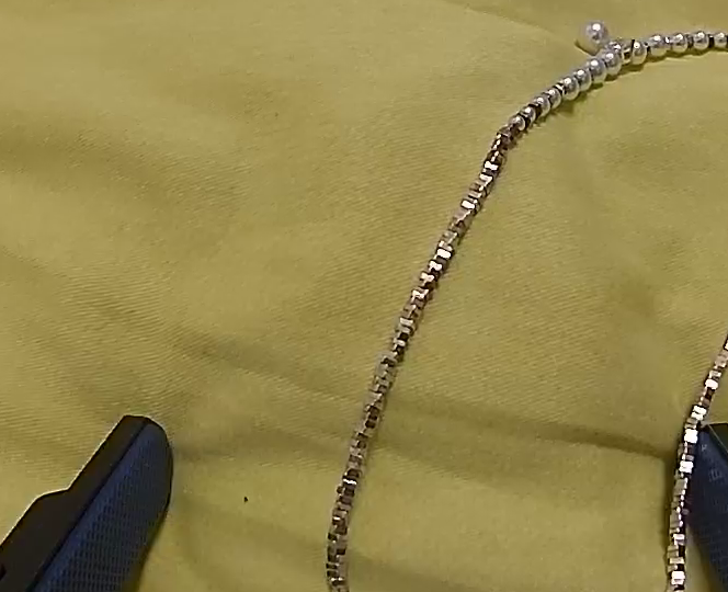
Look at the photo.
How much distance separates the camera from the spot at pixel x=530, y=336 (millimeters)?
105 millimeters
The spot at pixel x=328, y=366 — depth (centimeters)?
10.5 centimeters
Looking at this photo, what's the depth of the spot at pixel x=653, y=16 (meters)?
0.137 meters
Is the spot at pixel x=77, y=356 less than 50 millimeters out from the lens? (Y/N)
N
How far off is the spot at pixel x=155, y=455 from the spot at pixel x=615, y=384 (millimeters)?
72 millimeters
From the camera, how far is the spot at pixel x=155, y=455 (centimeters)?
9.7 centimeters
